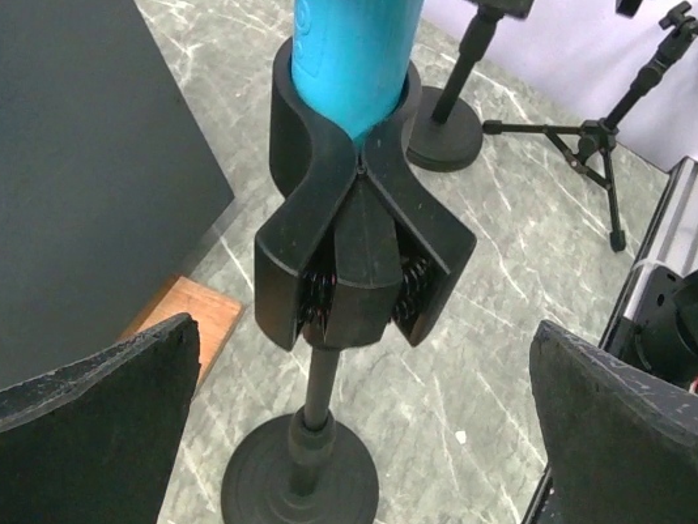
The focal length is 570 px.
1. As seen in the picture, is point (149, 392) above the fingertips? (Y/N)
N.
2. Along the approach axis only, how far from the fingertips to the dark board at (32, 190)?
It's 0.15 meters.
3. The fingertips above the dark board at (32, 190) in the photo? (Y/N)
N.
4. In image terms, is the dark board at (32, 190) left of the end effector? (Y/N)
Y
